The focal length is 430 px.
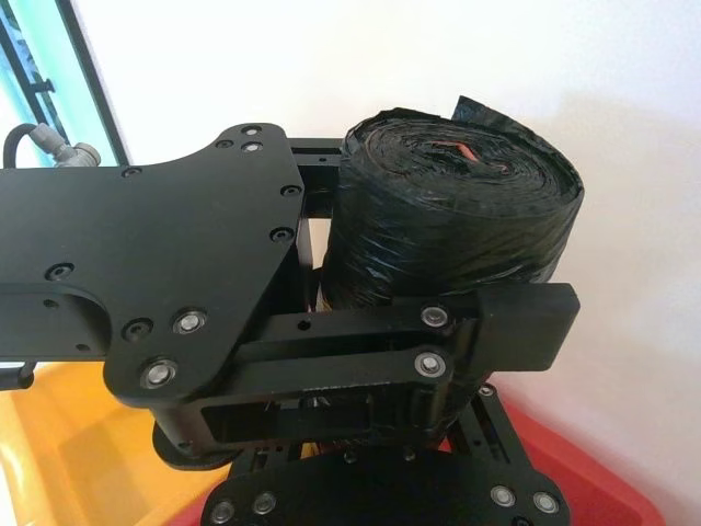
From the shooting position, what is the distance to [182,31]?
418 mm

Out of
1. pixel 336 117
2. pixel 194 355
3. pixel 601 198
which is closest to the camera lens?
pixel 194 355

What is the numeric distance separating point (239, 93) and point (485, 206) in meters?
0.36

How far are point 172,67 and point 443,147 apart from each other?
1.507 ft

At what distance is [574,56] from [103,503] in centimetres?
39.6

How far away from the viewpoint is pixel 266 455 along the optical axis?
0.395ft

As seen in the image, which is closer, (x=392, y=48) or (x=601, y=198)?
(x=601, y=198)

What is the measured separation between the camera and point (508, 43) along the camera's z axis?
7.54 inches

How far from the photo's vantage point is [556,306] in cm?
8.1

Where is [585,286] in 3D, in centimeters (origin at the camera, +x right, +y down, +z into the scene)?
(11.4, 1.2, 20.9)

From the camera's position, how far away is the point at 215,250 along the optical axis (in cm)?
8.0

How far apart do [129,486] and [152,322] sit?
320mm

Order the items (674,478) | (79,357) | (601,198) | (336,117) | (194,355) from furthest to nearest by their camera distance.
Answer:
1. (336,117)
2. (674,478)
3. (601,198)
4. (79,357)
5. (194,355)

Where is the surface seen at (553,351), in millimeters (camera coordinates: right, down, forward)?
(41, 18, 88)

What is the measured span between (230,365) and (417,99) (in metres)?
0.21

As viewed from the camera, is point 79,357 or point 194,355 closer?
point 194,355

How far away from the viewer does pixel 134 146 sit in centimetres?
66.6

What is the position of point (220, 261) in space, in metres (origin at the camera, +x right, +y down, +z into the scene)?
(-0.024, 0.000, 0.078)

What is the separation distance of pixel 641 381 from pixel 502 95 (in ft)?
0.50

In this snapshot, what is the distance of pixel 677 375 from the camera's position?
19.3cm

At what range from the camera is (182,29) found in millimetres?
416

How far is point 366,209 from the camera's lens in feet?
0.28

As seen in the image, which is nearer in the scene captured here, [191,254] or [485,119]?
[191,254]
